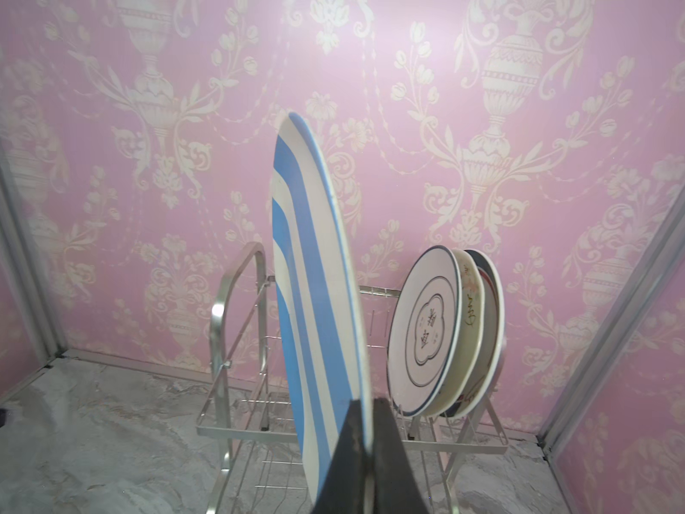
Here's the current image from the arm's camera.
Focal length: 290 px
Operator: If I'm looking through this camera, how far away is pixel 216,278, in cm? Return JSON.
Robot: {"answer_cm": 63.3}
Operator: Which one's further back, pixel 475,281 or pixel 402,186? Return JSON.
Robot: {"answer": "pixel 402,186"}
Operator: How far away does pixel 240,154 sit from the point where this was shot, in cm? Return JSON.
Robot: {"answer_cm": 51.9}
